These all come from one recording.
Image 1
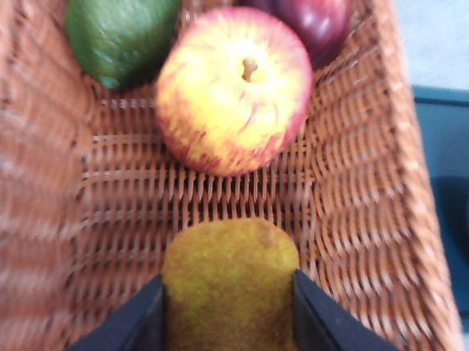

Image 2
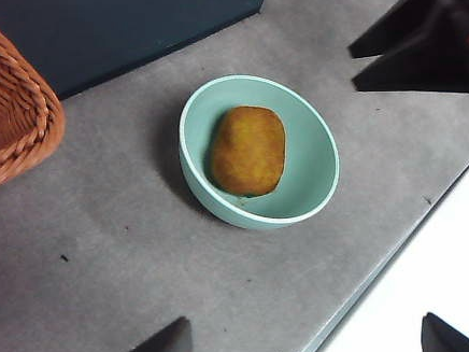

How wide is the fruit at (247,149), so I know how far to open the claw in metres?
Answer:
approximately 0.055 metres
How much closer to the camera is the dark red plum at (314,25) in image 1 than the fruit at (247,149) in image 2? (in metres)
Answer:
0.168 metres
